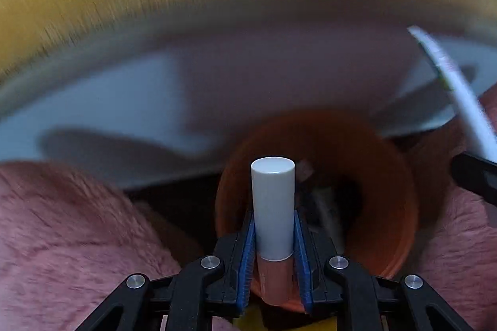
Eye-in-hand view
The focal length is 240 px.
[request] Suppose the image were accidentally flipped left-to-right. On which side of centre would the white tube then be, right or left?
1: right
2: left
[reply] 2: left
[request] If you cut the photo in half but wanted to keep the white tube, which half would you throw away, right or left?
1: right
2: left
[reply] 2: left
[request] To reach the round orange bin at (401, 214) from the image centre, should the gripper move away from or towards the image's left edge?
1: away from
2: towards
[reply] 1: away from
